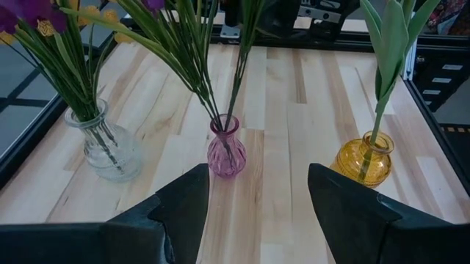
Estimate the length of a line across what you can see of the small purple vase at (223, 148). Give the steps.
Physical size ≈ 5.3 cm
Edge pixels: (208, 152), (242, 144)
Size in pixels = √((242 - 208)² + (152 - 144)²) = 35 px
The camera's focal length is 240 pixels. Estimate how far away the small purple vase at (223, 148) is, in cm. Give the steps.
Distance = focal length × physical size / size in pixels = 240 × 5.3 / 35 = 36.3 cm
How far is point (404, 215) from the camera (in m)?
0.061
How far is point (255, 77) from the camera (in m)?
0.557
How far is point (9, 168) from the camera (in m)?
0.380
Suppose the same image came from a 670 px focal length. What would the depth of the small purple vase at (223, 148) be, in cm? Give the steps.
Distance = focal length × physical size / size in pixels = 670 × 5.3 / 35 = 101.5 cm
